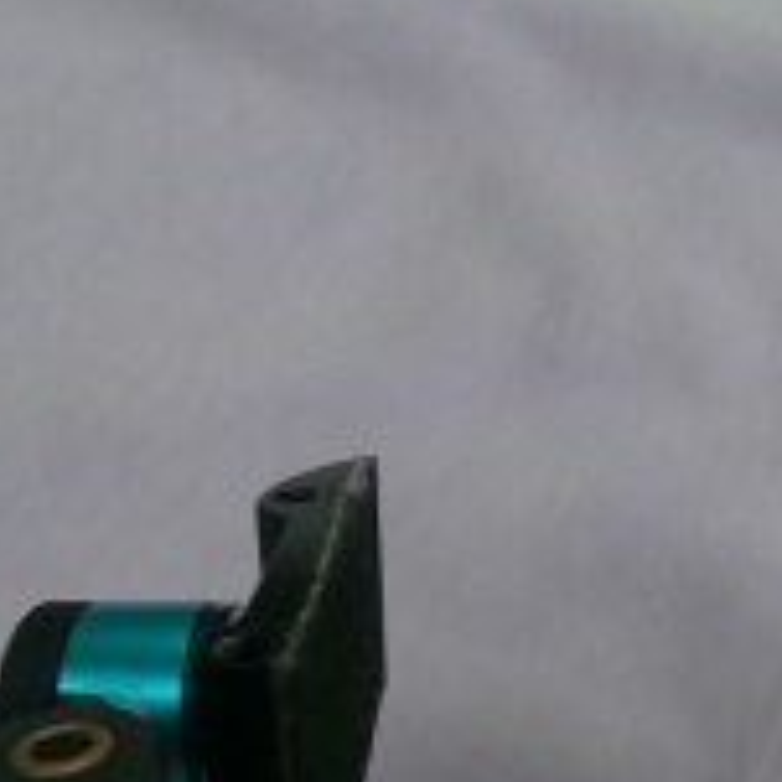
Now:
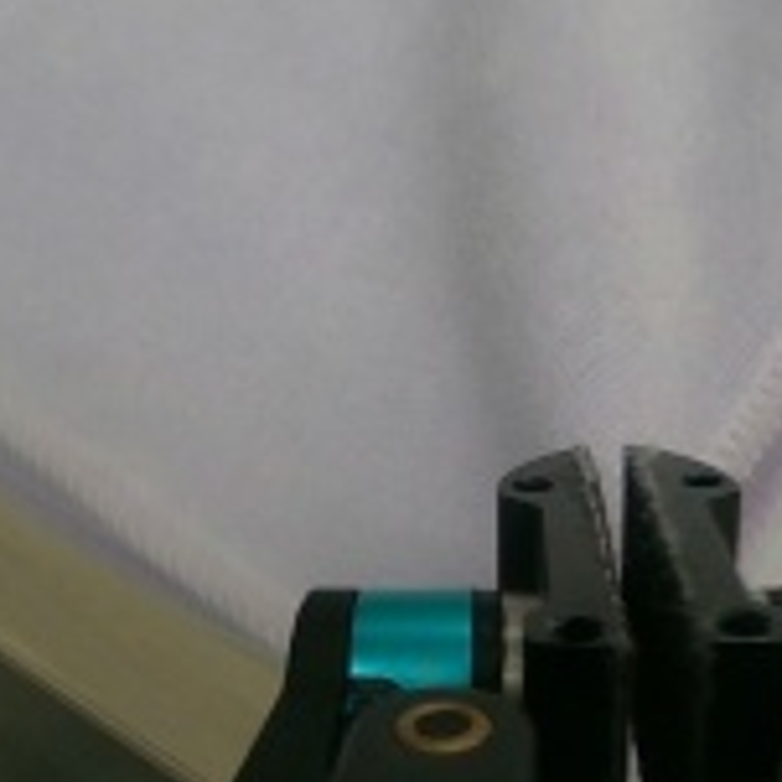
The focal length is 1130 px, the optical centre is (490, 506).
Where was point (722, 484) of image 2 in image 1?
on the gripper
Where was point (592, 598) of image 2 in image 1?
on the gripper
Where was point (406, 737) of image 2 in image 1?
on the gripper
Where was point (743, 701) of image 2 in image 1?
on the gripper
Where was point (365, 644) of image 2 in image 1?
on the gripper
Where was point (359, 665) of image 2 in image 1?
on the gripper
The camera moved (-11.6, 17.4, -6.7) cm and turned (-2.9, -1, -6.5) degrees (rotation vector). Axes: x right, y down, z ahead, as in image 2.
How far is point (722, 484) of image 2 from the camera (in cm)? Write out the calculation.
Same point in image 1: it moves with the camera, so can't triangulate
Depth ≈ 9.9 cm
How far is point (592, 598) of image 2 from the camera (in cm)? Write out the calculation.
Same point in image 1: it moves with the camera, so can't triangulate
Depth ≈ 8.4 cm
